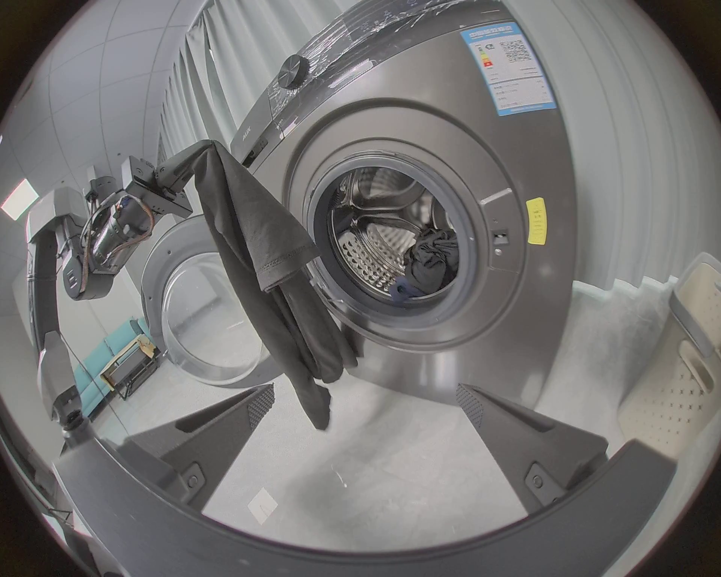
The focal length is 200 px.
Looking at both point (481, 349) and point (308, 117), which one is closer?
point (308, 117)

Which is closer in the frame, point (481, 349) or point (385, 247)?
point (481, 349)

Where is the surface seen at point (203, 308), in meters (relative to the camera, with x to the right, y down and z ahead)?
(-0.365, 0.049, 0.375)

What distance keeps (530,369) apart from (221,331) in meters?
0.659

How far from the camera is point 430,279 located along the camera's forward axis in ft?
1.356

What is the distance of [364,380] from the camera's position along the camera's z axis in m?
0.662

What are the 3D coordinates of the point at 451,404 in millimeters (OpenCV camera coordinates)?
(250, 324, 459)

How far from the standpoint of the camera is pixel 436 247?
0.430 m

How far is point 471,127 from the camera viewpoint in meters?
0.156

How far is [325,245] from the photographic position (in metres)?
0.420

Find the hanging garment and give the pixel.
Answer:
[263, 247]

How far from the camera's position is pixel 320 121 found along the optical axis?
233 mm

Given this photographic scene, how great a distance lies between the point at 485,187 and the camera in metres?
0.189

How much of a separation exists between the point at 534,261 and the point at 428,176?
17.0cm

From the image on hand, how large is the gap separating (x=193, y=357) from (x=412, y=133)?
64.2cm

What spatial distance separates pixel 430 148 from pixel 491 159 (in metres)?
0.073

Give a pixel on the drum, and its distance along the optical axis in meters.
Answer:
[391,240], 0.633 meters

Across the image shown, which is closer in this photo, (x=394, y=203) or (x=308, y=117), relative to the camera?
(x=308, y=117)

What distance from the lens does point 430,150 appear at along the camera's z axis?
0.655ft
